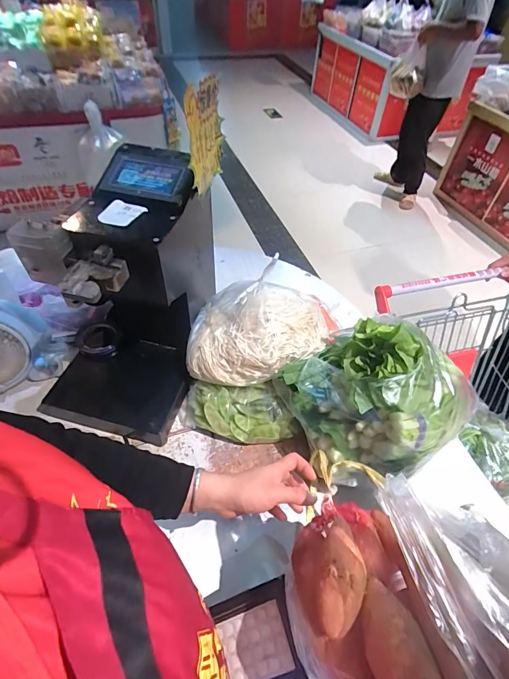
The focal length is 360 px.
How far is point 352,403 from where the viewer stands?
0.597 metres

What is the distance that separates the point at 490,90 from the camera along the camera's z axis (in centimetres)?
203.4

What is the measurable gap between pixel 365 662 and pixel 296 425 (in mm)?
386

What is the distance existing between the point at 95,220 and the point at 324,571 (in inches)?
21.48

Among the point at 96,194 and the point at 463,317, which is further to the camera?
the point at 463,317

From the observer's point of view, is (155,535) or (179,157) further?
(179,157)

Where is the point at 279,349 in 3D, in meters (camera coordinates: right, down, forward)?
(0.046, 0.018, 0.685)

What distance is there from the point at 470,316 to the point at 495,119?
1.869m

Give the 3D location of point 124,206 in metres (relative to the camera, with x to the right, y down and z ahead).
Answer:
(-0.202, -0.206, 0.563)

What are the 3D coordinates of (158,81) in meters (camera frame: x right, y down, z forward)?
(-0.559, -1.499, 2.113)

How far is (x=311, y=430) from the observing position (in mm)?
637

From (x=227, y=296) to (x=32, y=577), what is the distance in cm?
55.7

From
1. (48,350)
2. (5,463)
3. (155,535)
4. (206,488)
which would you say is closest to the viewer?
(5,463)

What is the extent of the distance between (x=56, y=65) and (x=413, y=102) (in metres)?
2.124

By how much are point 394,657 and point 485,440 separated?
74.8cm

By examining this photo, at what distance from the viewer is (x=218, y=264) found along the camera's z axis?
3.602ft

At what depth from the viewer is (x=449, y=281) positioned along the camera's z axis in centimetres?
92.6

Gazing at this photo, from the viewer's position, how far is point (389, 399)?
1.824ft

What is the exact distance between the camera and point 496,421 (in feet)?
3.261

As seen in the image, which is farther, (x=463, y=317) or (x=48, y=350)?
(x=463, y=317)

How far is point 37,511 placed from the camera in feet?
0.748

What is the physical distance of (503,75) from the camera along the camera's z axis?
196.4cm

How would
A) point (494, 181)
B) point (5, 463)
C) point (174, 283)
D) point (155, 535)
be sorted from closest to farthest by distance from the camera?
1. point (5, 463)
2. point (155, 535)
3. point (174, 283)
4. point (494, 181)
